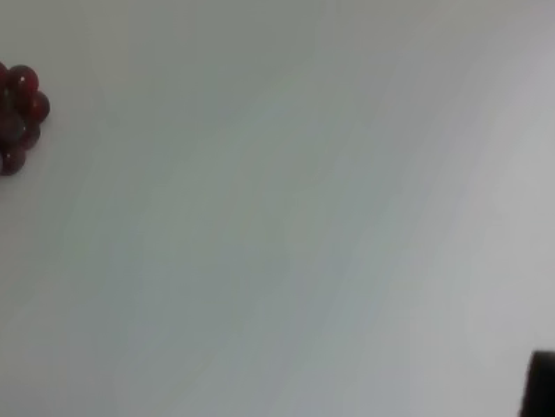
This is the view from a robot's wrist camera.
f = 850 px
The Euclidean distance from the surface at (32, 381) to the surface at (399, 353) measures 18 cm.
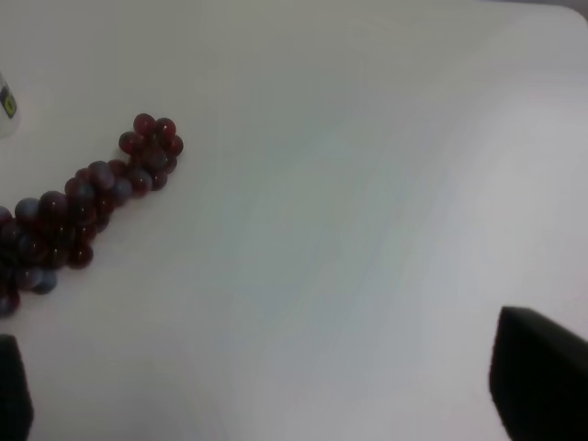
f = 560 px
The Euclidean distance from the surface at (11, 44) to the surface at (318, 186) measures 35 cm.
